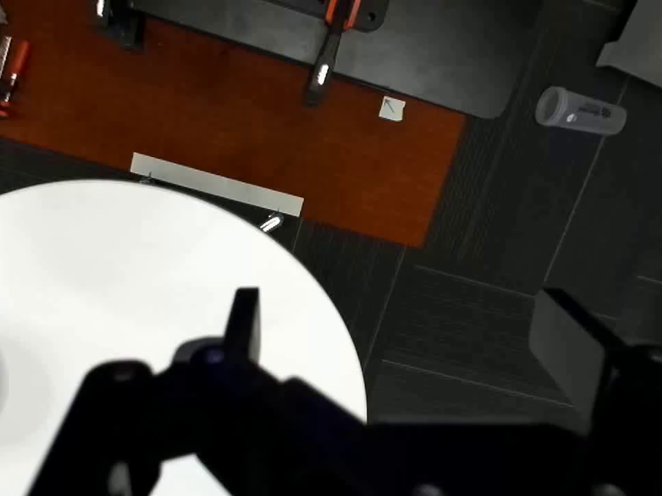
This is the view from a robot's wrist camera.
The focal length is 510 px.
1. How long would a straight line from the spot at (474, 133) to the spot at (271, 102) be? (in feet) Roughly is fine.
2 ft
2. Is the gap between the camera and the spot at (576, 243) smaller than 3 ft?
no
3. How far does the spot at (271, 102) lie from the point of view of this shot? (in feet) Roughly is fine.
4 ft
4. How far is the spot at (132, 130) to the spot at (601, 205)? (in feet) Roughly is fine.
4 ft
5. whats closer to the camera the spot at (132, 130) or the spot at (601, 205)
the spot at (132, 130)
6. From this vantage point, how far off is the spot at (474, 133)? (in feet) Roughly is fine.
4 ft
